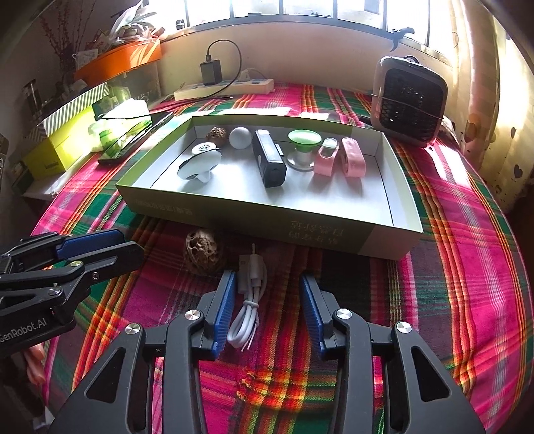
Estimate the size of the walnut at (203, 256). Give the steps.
True span ≈ 2.9 cm
Edges: (199, 228), (207, 274)
Span in the image = √((207 − 199)² + (274 − 228)²) = 47 px
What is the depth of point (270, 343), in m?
0.104
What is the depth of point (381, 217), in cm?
15.7
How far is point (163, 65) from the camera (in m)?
0.448
